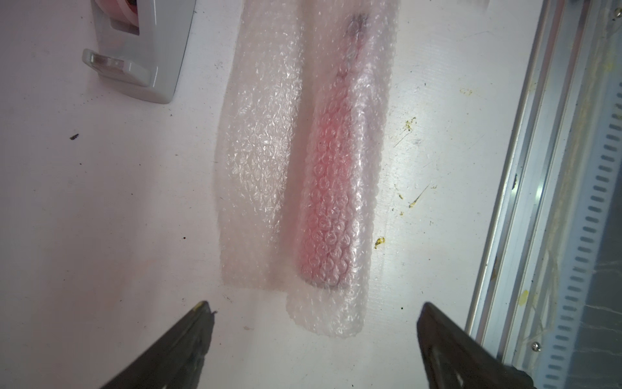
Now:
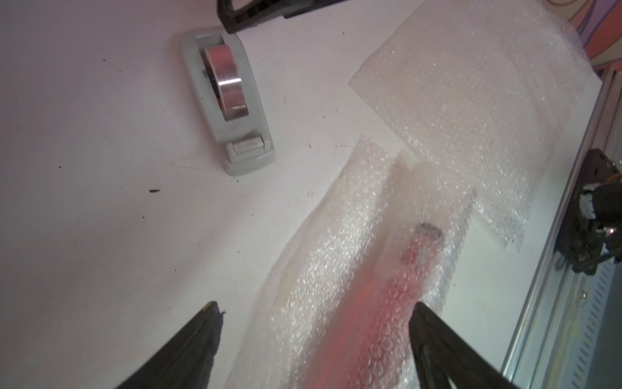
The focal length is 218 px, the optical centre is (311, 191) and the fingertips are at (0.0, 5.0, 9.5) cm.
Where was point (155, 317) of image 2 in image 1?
[137, 235]
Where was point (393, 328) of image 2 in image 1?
[334, 153]
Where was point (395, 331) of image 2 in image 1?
[337, 154]
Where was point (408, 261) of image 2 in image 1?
[336, 74]
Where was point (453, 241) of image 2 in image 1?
[378, 26]
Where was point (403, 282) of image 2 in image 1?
[339, 101]
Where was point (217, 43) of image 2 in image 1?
out of view
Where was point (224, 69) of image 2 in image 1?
out of view
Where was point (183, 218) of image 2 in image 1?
[112, 148]
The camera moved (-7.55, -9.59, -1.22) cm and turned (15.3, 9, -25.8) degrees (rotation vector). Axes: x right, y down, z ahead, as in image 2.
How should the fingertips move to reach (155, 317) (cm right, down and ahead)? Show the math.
In image 1: (137, 235)
Lens distortion: small
Corrected for the turn = (137, 235) rotated by (-15.3, -9, 25.8) degrees = (46, 201)
Shift in y = 201 - 317 = -116 px
Pixels from centre = 201 - 191 = 10 px
Depth = (focal length · move down - pixels from centre · move ahead) / shift = (218 · (-9.59) - 10 · (-1.22)) / (-116) = (-2090.62 - (-12.2)) / (-116) = -2078.42 / (-116) = 17.9 cm
Right of the camera ≈ -12.9 cm
Down from the camera ≈ 9.7 cm
From the fingertips = (right, down, depth) - fingertips = (-12.9, 9.7, 17.9) - (0.0, 5.0, 9.5) = (-12.9, 4.7, 8.4) cm
Is that point where the fingertips would close? no
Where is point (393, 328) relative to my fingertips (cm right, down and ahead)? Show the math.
In image 1: (334, 153)
Lens distortion: small, but non-square pixels can throw off triangulation
Depth by eye ≈ 18.9 cm
Right of the camera ≈ 7.1 cm
Down from the camera ≈ 11.1 cm
From the fingertips = (right, down, depth) - fingertips = (7.1, 11.1, 18.9) - (0.0, 5.0, 9.5) = (7.1, 6.1, 9.4) cm
Is that point where the fingertips would close? no
